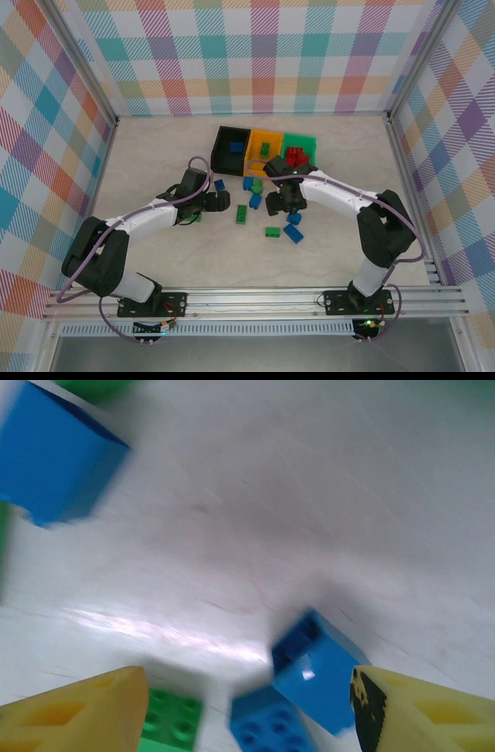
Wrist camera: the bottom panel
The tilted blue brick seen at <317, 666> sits 12.3 cm from the camera.
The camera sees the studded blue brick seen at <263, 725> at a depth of 14.5 cm.
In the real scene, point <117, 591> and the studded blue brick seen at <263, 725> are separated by 9.7 cm, point to point.
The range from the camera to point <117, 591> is 15.0 cm.
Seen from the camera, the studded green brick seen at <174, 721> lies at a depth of 14.5 cm.
